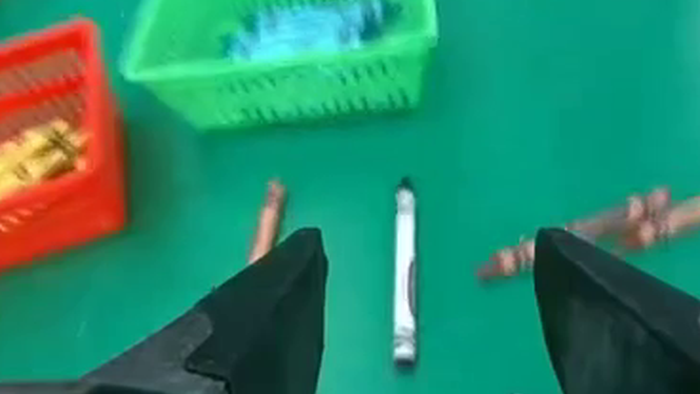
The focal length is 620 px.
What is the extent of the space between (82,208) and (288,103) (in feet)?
0.351

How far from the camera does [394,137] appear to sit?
306mm

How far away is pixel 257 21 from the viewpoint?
35.9cm

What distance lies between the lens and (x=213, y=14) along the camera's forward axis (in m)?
0.354

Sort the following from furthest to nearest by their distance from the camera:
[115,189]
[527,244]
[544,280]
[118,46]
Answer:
[118,46]
[115,189]
[527,244]
[544,280]

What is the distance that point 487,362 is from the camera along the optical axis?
237 mm

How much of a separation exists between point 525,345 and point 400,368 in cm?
4.9

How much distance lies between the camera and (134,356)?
66 mm

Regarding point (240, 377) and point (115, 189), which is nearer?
point (240, 377)

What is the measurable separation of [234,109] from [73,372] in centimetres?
14.0

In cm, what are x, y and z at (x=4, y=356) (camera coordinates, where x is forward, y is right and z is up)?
(27.5, -14.9, -6.8)

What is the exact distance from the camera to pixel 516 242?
0.261 metres

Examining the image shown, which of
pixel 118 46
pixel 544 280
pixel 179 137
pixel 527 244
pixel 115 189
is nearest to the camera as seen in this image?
pixel 544 280

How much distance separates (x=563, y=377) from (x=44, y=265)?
27.1 cm

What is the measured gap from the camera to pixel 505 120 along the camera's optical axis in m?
0.298

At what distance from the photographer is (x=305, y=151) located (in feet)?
1.022

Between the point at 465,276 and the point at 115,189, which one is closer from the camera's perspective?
the point at 465,276

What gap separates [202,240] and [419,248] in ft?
0.333

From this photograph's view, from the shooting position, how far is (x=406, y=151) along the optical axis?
30.0 cm

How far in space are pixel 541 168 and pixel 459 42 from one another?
0.308 feet

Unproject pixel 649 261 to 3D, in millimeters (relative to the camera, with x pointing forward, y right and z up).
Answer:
(243, 119, -26)

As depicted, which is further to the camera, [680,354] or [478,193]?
[478,193]

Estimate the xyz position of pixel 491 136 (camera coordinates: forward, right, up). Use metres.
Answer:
(0.295, 0.068, 0.030)
